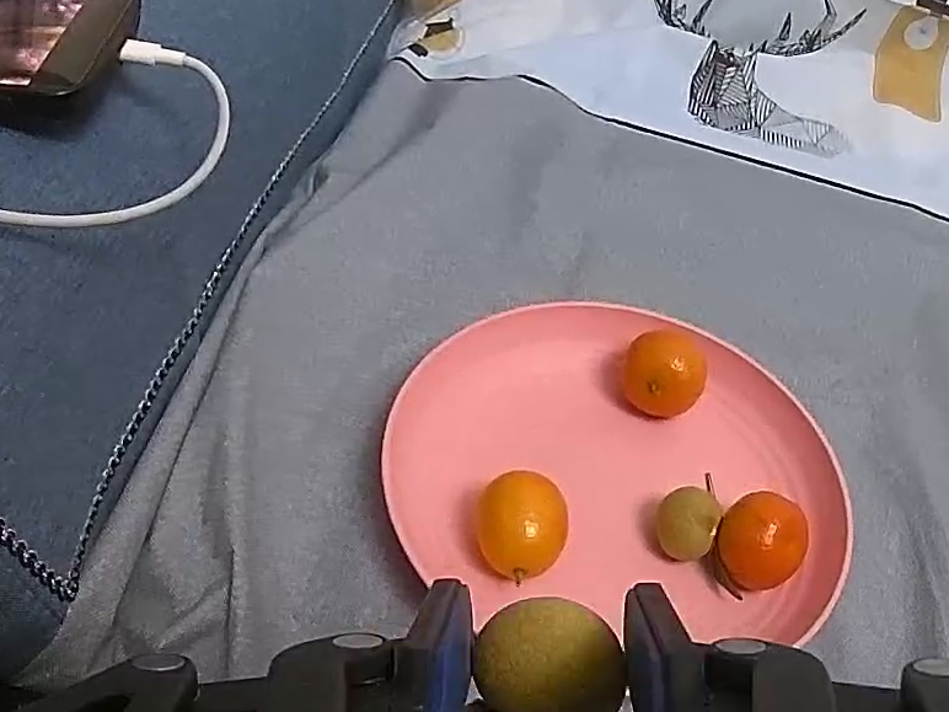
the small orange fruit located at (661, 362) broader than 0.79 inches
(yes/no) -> yes
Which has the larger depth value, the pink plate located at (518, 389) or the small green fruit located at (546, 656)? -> the pink plate
